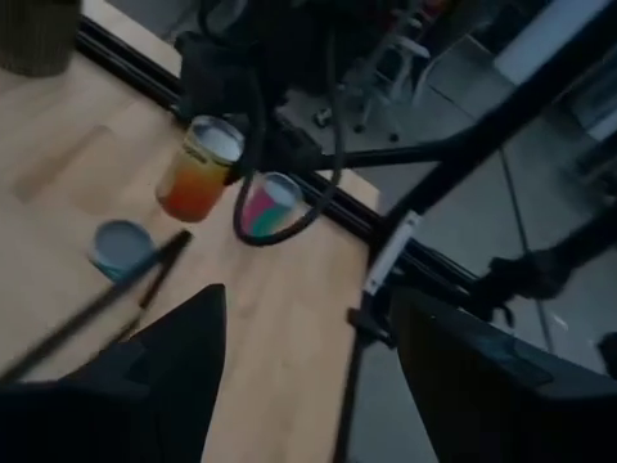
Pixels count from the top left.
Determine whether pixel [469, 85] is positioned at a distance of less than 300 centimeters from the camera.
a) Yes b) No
b) No
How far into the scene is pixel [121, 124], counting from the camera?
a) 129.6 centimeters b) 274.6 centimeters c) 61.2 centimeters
c) 61.2 centimeters
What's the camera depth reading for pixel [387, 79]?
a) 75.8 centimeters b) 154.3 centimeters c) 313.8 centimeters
c) 313.8 centimeters
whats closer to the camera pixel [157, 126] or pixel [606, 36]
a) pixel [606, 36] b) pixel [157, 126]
a) pixel [606, 36]
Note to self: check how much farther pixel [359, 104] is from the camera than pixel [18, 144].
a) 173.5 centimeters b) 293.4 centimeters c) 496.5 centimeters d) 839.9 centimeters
b) 293.4 centimeters
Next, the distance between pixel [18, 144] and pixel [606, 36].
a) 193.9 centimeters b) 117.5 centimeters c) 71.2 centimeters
c) 71.2 centimeters
